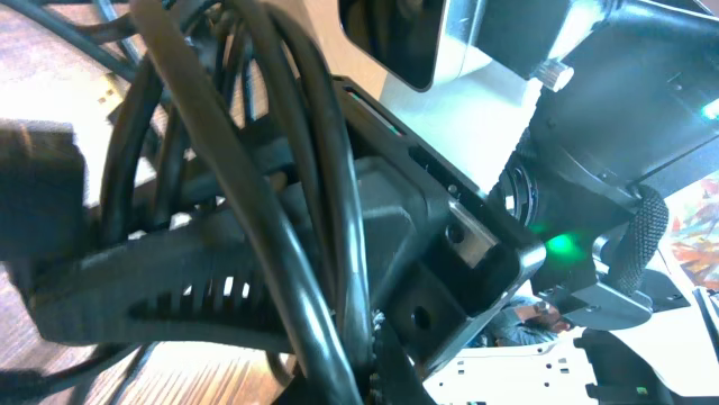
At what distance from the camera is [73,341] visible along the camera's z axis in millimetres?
75

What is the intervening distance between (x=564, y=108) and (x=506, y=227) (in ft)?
0.24

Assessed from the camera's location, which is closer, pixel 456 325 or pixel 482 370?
pixel 456 325

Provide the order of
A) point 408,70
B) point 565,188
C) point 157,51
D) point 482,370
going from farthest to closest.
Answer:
point 482,370, point 565,188, point 408,70, point 157,51

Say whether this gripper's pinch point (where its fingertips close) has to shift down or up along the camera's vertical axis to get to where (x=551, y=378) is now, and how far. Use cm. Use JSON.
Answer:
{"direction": "down", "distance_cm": 14.5}

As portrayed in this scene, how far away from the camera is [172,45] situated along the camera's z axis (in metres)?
0.07

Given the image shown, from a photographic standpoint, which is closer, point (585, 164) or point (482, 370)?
point (585, 164)

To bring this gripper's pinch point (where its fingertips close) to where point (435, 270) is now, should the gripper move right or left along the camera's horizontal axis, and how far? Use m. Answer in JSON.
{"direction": "right", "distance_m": 0.022}

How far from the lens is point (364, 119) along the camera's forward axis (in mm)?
110

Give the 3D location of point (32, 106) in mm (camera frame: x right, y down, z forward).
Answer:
(-238, -70, 261)

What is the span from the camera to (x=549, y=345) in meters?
0.38

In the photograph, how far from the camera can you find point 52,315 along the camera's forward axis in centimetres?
7.0

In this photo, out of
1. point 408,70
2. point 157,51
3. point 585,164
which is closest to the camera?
point 157,51

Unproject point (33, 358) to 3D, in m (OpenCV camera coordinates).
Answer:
(-0.216, 0.102, 0.238)

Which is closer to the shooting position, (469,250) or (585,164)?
(469,250)

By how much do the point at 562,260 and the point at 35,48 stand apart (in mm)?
381

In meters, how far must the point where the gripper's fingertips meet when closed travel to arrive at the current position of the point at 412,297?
0.02

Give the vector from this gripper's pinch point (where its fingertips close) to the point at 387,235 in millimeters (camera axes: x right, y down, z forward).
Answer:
(7, -26, -10)

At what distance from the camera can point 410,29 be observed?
8.7cm

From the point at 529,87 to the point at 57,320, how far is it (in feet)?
0.40

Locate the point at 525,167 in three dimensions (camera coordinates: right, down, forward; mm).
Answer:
(72, -16, 158)

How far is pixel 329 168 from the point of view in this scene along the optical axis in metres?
0.07

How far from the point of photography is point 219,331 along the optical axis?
8.6 cm

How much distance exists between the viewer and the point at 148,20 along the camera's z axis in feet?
0.22

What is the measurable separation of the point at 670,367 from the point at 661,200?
0.21 m

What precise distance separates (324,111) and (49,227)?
0.06 m
